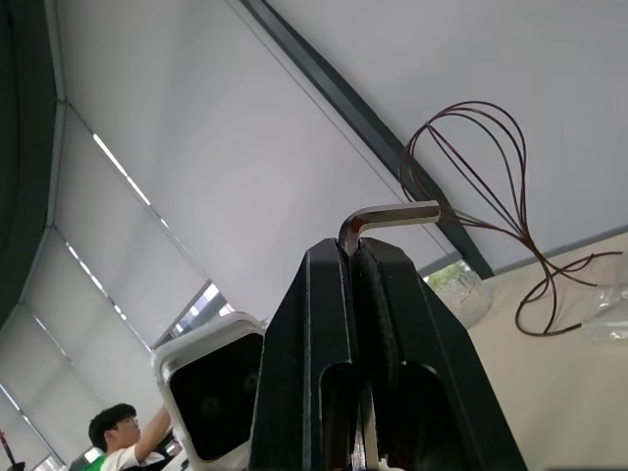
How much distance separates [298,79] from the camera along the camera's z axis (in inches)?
41.87

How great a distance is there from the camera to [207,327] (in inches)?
6.39

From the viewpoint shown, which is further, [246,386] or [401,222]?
[246,386]

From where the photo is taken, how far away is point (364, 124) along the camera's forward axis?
98.0 cm

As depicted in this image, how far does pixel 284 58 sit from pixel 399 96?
0.369 m

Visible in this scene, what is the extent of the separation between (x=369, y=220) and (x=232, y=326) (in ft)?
0.288

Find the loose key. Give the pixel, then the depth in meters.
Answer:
(388, 217), 0.104 meters

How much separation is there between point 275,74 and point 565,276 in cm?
89.5

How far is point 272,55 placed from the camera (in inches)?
42.29

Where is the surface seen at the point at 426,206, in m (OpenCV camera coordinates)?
(0.032, -0.008, 0.106)

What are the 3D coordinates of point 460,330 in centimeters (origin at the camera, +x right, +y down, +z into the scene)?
(2.6, 1.6, 6.6)

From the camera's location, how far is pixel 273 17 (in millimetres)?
997

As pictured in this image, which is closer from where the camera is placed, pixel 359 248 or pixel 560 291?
pixel 359 248

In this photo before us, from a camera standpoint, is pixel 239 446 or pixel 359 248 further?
pixel 239 446

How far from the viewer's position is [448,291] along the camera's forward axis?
26.01 inches

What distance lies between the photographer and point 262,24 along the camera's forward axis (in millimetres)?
1035

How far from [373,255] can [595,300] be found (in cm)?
47.9

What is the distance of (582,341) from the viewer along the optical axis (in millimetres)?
397
